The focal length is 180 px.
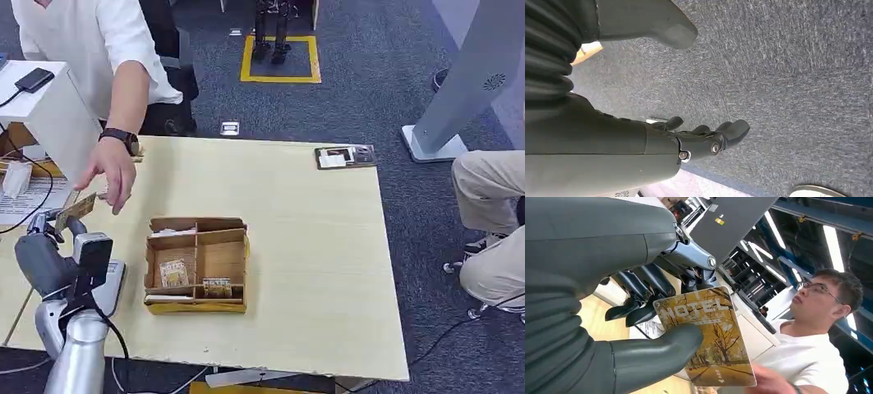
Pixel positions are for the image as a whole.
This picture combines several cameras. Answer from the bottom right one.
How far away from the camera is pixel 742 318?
16.57 inches
